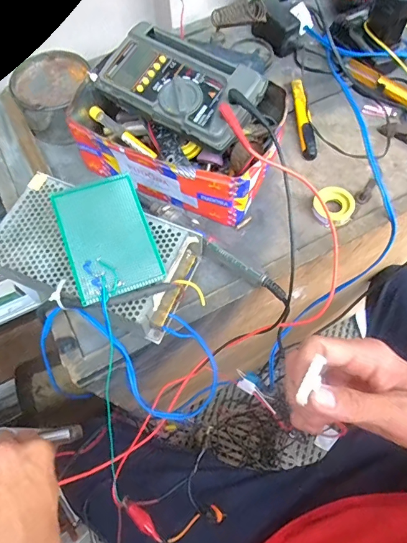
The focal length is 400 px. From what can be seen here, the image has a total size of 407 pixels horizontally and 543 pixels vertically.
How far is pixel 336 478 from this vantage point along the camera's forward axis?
0.512 metres

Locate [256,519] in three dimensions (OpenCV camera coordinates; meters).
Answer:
(0.067, 0.313, 0.505)

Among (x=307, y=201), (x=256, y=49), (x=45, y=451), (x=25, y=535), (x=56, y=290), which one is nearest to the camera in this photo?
(x=25, y=535)

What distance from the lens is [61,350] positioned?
16.22 inches

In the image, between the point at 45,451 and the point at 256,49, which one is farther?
the point at 256,49

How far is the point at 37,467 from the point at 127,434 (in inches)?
10.33

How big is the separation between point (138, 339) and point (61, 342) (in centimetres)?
8.0

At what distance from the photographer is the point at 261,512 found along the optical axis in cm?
50.9

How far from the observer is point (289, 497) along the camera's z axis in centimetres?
51.6

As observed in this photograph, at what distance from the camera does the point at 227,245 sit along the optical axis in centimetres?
45.8

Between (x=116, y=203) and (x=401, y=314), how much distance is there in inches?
19.76

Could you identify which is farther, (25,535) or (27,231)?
(27,231)

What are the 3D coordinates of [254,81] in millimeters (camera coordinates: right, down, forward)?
(55, -202, 424)

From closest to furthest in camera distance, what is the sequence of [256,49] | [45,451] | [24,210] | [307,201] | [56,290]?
[45,451] < [56,290] < [24,210] < [307,201] < [256,49]

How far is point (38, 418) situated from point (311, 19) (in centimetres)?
80.4

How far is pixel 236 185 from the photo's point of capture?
40.9 centimetres

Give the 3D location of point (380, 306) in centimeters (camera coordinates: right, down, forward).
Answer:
(29.4, 5.7, 66.3)

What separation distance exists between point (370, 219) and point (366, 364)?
0.229 meters

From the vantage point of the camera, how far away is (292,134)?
52.6cm

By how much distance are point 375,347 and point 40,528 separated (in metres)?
0.286

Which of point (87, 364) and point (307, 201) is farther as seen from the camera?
point (307, 201)

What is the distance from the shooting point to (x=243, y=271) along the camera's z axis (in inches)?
16.96

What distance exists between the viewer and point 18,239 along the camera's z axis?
40.5cm
